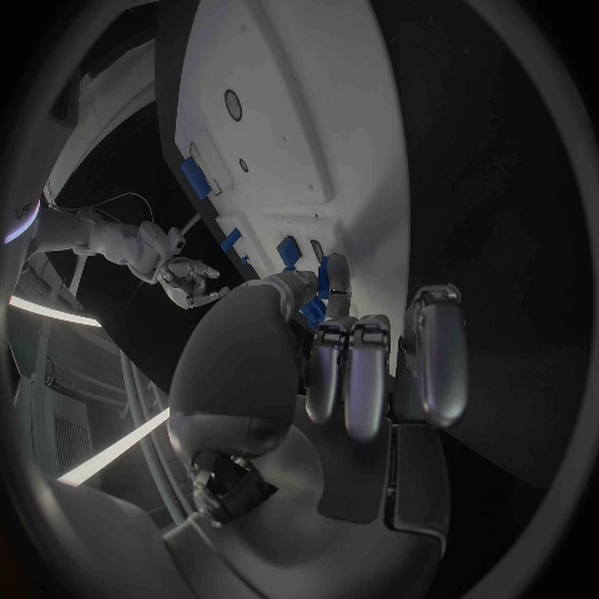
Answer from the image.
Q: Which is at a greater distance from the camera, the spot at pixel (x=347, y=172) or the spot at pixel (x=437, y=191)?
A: spot at pixel (x=347, y=172)
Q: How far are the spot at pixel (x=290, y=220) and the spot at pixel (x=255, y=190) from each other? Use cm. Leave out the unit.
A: 5
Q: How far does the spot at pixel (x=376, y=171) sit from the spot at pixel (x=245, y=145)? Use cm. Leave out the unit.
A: 11
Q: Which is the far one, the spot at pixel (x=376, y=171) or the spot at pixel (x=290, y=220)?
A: spot at pixel (x=290, y=220)
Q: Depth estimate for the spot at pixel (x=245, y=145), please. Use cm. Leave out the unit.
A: 12
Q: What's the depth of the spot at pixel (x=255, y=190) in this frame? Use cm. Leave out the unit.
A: 16
